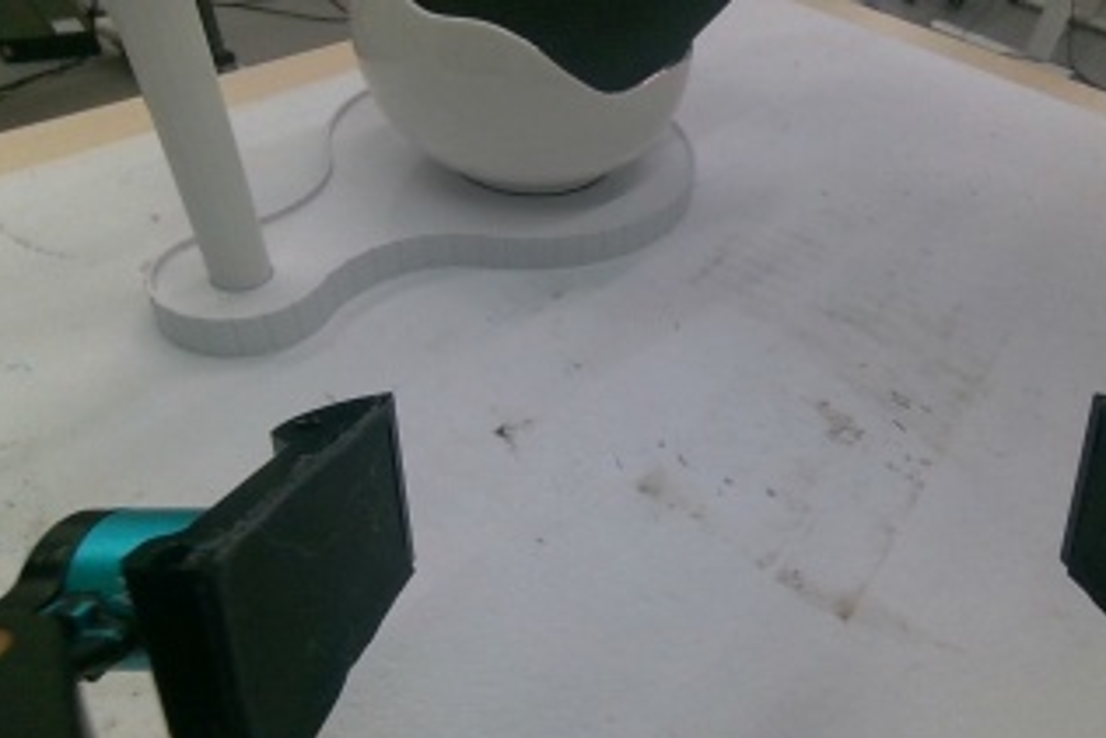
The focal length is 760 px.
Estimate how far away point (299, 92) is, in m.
0.381
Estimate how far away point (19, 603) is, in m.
0.070
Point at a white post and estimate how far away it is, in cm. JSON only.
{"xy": [232, 264], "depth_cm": 25.6}
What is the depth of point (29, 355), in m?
0.245
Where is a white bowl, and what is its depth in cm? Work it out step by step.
Location: (484, 103)
Edges: (365, 77), (657, 136)
Size in the image = √((657 − 365)² + (136 − 77)²) = 298 px
True size ≈ 11.4 cm
Depth = focal length × true size ÷ size in the image = 760 × 11.4 ÷ 298 = 29.1 cm
